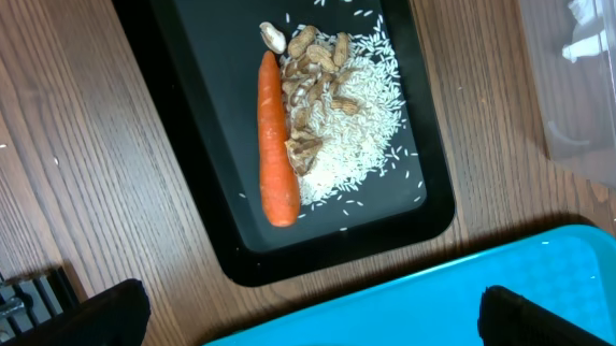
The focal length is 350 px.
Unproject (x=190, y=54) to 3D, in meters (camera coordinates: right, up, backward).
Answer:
(-0.092, 0.093, -0.276)

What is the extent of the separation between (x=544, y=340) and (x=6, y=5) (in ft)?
1.26

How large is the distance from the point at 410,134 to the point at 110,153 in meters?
0.25

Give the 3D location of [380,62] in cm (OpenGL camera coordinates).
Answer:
(5.6, 8.5, -27.0)

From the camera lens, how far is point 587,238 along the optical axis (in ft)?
0.97

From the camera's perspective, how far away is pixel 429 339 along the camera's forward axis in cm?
32.9

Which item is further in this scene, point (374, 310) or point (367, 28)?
point (374, 310)

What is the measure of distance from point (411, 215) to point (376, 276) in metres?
0.07

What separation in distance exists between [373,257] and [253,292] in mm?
116

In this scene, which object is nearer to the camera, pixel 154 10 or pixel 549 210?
pixel 154 10

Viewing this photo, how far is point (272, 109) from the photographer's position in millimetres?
263

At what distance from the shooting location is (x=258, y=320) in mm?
332

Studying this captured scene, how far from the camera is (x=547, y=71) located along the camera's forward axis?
0.25m

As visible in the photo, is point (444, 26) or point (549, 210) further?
point (549, 210)

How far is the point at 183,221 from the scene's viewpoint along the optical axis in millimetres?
311

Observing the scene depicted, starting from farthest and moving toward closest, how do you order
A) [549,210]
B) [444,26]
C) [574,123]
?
1. [549,210]
2. [444,26]
3. [574,123]

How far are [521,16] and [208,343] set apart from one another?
1.297ft

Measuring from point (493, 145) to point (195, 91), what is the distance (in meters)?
0.25

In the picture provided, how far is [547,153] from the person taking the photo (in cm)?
28.7

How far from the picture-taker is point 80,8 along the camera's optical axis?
273mm

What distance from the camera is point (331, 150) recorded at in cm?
27.3

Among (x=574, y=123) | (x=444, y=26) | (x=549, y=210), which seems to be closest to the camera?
(x=574, y=123)

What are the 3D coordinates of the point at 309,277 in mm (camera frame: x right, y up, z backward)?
(1, -96, -320)
